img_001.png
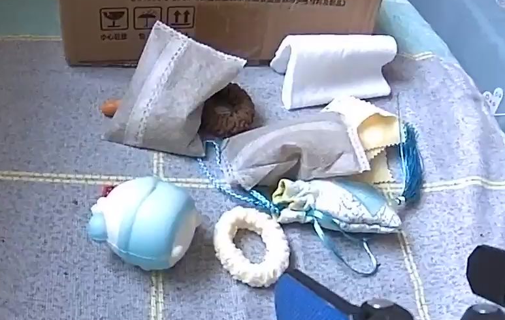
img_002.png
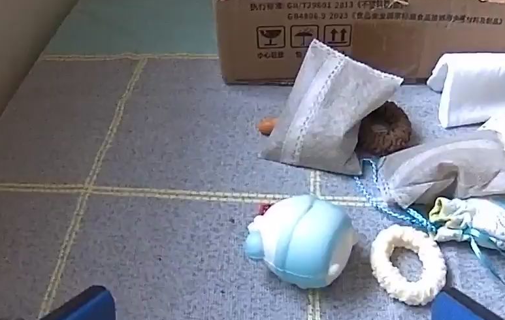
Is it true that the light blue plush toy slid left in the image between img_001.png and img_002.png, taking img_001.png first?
No.
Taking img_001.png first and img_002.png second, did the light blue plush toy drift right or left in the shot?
Right.
